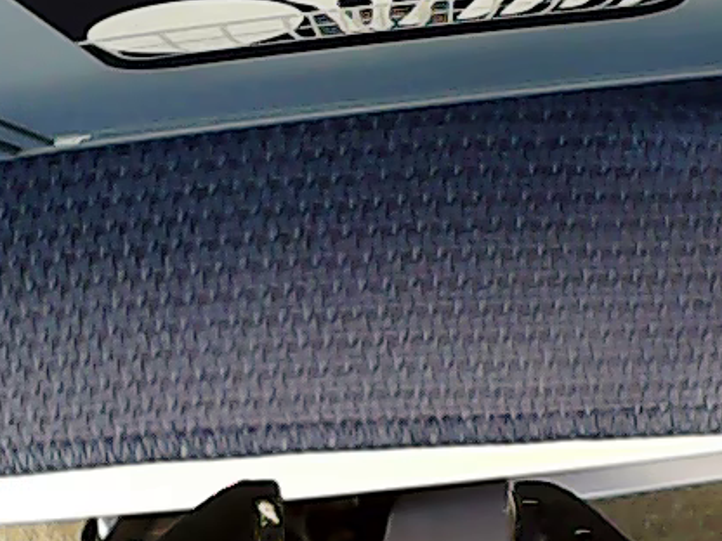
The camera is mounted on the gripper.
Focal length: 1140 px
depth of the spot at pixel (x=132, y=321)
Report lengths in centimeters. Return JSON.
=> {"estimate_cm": 25.2}
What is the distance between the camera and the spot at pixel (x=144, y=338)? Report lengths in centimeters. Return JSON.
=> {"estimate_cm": 25.2}
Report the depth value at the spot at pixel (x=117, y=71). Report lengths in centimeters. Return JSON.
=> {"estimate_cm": 20.6}
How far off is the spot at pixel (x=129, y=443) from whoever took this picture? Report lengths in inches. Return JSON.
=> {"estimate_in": 10.0}
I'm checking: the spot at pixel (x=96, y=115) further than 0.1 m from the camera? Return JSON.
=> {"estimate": true}
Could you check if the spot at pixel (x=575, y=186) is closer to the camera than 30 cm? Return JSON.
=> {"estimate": true}
